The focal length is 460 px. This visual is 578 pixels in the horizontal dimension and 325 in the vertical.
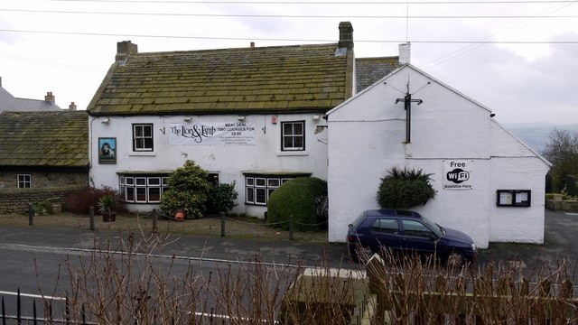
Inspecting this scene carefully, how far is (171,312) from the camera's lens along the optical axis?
355 cm

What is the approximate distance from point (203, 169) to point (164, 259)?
8.77 m

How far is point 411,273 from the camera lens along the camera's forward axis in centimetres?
373

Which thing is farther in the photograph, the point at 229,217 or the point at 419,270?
the point at 229,217

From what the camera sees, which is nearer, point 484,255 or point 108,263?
point 108,263

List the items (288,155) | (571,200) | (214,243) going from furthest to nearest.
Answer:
(571,200), (288,155), (214,243)

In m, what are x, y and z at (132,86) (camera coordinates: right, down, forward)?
(-8.20, -4.00, 24.20)

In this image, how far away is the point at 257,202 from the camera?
21.8 metres

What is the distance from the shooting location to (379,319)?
154 inches

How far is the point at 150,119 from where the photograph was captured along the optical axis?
22766 mm

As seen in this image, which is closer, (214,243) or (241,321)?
(241,321)

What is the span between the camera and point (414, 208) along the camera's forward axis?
631 inches

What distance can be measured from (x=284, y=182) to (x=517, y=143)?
9234mm

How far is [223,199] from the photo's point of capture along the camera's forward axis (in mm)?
21562

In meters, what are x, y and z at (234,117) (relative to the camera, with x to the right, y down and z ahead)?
(-2.59, -2.12, 21.92)

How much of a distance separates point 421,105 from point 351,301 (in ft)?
42.4

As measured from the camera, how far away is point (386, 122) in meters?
16.2

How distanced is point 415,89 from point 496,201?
16.3ft

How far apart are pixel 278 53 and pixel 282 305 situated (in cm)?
2228

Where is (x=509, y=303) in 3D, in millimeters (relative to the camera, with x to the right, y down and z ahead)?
(1637, 1048, 3428)

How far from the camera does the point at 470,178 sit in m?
15.6

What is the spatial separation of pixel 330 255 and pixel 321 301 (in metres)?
11.2

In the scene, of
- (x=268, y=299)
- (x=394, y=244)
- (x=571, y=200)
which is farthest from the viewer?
(x=571, y=200)
